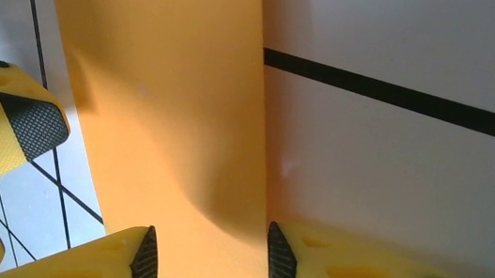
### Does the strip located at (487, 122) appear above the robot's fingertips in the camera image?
Yes.

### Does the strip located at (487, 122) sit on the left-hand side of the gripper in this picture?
No.

